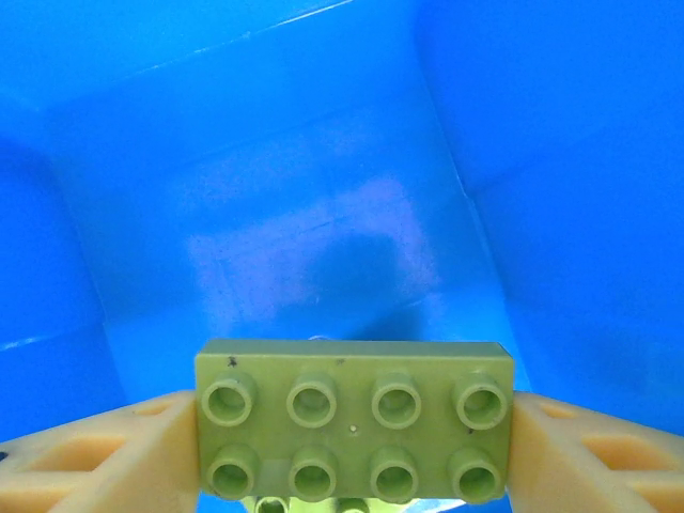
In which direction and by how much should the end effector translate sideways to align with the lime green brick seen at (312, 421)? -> 0.8 cm left
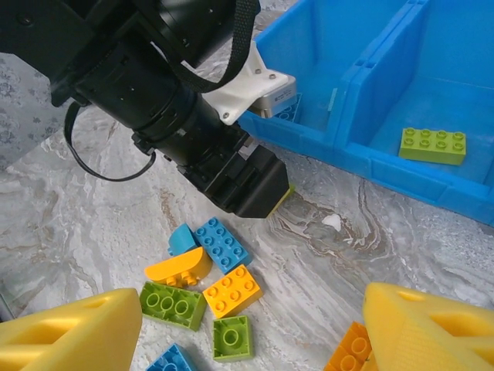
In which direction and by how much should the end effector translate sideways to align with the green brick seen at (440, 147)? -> 20.8 cm right
